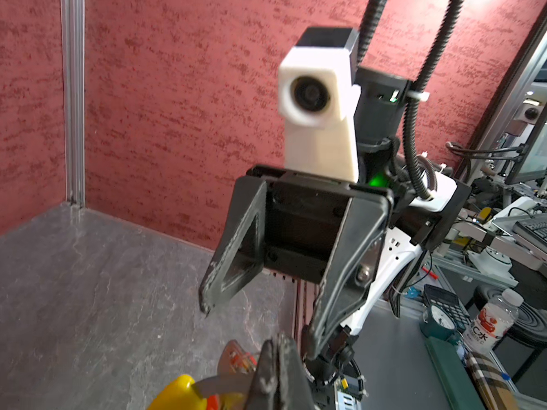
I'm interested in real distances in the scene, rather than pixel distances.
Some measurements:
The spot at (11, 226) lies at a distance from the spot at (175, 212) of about 38.1 cm.
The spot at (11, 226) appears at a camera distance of 68.3 cm.
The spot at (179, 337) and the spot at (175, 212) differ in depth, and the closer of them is the spot at (179, 337).
